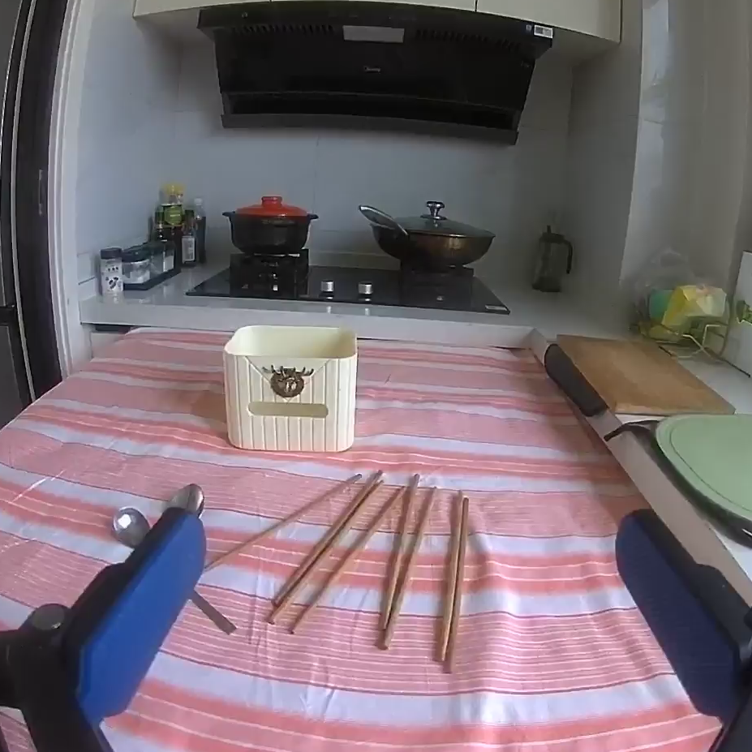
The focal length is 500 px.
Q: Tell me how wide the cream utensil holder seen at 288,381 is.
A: I'd estimate 6.2in.
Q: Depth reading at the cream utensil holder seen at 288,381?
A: It's 22.5in away.
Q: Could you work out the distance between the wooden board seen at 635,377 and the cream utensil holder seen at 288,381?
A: I'd say 20.7in.
